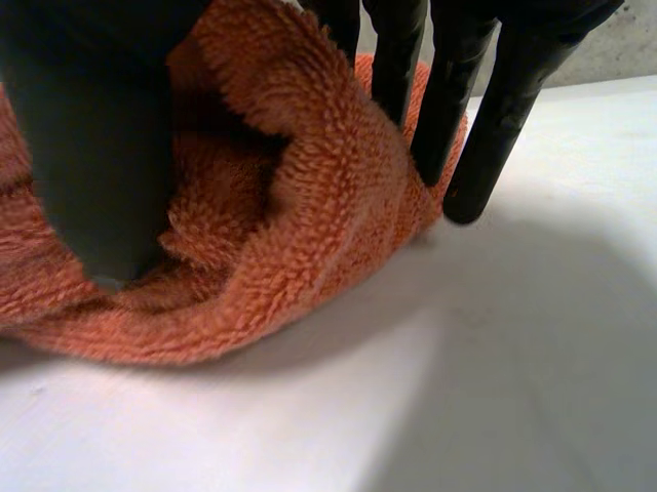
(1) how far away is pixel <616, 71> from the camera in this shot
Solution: Around 19.5 in.
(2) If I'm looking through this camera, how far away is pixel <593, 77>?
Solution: Approximately 20.0 in.
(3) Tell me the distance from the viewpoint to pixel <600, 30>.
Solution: Approximately 19.1 in.
